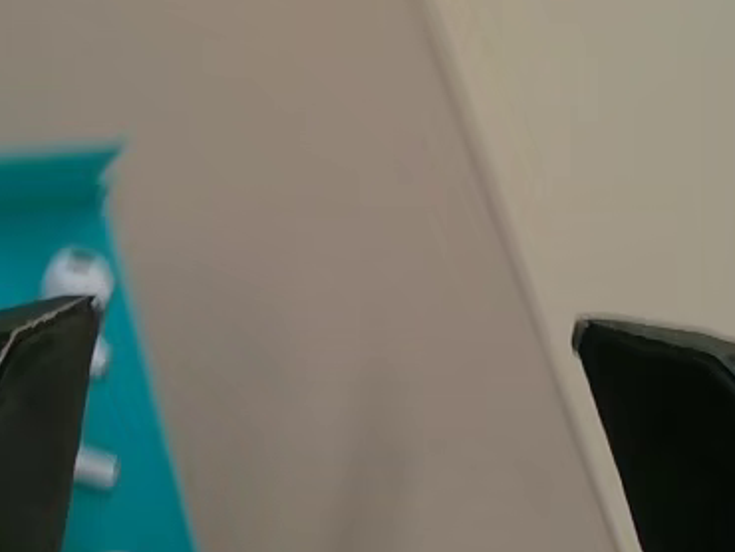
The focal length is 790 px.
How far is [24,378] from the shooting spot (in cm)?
7.2

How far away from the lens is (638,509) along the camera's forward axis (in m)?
0.092

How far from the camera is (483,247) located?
0.285 metres

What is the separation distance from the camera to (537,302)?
28.8cm

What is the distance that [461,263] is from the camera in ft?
0.912

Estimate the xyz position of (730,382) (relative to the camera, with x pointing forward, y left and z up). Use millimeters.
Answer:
(75, -33, -10)

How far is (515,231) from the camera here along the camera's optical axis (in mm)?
296

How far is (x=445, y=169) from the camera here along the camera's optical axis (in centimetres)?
29.0

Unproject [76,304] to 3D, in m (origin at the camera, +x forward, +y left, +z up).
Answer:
(0.090, 0.035, -0.003)

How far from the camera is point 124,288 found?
0.205 meters

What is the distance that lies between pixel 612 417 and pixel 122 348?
0.139 meters

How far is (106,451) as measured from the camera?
0.623 ft

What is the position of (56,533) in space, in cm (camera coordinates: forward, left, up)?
(8.1, 3.4, -2.8)
